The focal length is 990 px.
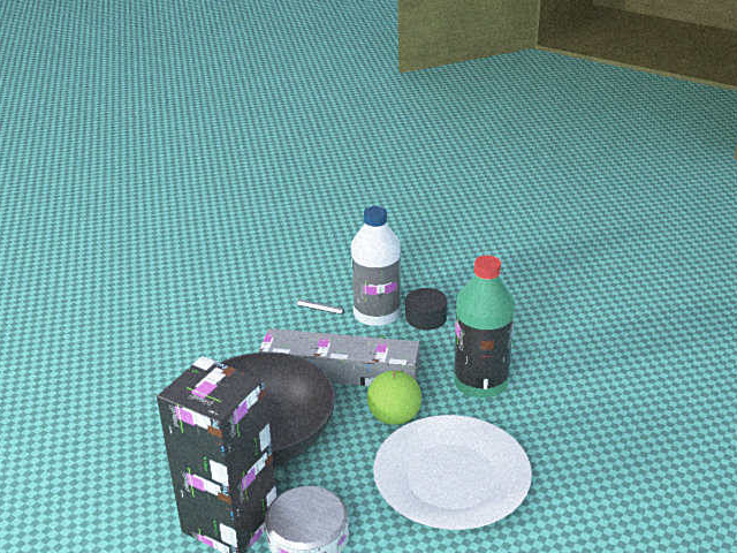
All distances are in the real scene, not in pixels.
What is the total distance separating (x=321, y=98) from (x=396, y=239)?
0.731 meters

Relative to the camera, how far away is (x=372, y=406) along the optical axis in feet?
3.766

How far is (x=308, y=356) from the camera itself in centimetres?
121.8

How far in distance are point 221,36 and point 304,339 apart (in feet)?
3.920

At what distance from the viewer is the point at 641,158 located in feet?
5.617

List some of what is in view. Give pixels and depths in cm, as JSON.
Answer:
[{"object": "box", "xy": [347, 354], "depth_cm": 121.7}, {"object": "bottle", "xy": [484, 332], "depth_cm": 115.0}, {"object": "plate", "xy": [453, 471], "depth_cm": 110.0}, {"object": "can", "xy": [306, 522], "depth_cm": 100.4}]

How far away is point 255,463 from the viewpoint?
3.219ft

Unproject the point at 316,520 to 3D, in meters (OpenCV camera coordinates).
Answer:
(-0.053, 0.247, 1.006)

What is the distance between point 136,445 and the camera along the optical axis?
3.779ft

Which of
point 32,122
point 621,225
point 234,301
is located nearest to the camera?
point 234,301

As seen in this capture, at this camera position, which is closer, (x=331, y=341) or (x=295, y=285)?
(x=331, y=341)

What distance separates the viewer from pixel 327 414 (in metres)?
1.135

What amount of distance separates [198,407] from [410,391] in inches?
11.92

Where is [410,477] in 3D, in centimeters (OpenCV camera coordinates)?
(4.6, 22.2, 109.4)

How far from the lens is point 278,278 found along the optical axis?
4.692ft

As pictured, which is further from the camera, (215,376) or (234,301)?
(234,301)

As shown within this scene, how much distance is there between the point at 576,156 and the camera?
1724 mm

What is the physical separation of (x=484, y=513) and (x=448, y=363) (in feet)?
0.863
